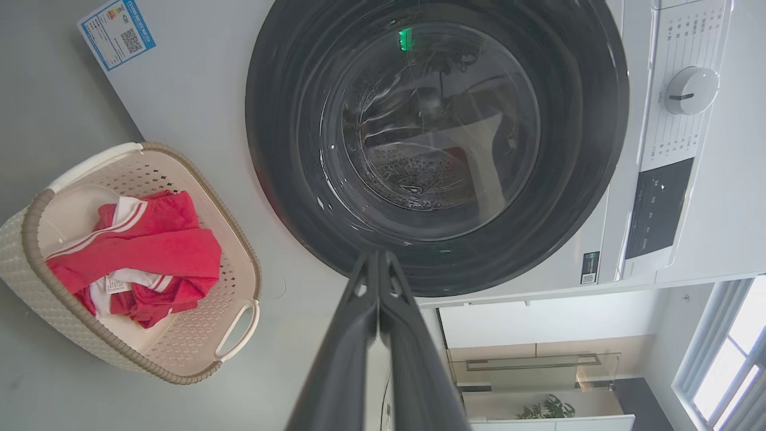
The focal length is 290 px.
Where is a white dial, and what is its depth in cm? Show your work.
Pixel: (691, 90)
Edges: (689, 115), (693, 66)
Size in pixels = √((693 - 689)² + (115 - 66)²) = 49 px
Real size ≈ 4.6 cm
Depth = focal length × real size / size in pixels = 290 × 4.6 / 49 = 27.2 cm
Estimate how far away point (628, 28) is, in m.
0.265
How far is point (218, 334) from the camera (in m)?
0.394
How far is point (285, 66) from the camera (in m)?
0.337
